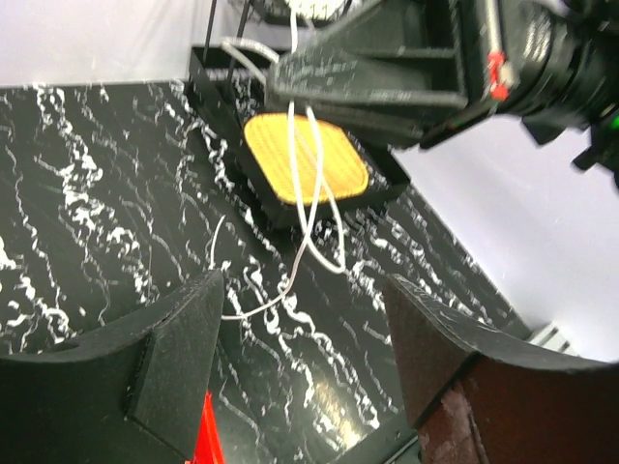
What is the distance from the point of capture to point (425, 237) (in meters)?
0.729

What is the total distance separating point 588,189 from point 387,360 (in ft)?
1.421

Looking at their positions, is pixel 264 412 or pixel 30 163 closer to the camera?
pixel 264 412

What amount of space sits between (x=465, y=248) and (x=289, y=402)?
18.83 inches

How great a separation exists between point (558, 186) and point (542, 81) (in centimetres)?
54.9

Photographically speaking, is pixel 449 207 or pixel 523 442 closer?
pixel 523 442

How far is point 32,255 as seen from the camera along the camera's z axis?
457mm

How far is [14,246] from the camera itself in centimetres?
45.6

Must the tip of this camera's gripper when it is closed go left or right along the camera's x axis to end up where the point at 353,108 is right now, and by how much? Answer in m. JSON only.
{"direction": "right", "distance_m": 0.020}

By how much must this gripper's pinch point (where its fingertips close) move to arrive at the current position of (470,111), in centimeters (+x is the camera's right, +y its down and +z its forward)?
(7.1, -7.3, 1.4)

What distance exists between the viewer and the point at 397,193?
2.320 feet

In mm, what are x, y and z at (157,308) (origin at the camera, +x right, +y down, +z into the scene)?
(-42, 20, 102)

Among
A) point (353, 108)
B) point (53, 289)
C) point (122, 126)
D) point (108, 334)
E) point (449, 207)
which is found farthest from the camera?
point (449, 207)

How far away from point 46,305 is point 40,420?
1.549ft

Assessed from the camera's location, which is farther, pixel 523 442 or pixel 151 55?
pixel 151 55

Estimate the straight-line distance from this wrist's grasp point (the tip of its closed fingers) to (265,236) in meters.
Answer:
0.455

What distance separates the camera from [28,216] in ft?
1.587

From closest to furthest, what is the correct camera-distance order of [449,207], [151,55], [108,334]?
[108,334] < [151,55] < [449,207]

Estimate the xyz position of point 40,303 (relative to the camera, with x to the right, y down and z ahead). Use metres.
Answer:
(-0.314, 0.078, 0.432)

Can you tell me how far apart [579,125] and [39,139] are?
0.658 meters

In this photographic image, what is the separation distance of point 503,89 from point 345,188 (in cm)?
49.1

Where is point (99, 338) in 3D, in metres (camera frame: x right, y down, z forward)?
(-0.045, 0.022, 0.080)

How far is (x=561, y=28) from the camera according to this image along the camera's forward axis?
0.184 meters

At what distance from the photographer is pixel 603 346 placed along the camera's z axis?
0.660m

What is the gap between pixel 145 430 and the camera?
0.075 metres

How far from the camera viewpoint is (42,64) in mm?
591

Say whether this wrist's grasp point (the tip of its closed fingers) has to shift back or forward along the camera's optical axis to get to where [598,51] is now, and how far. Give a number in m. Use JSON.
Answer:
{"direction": "forward", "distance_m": 0.045}
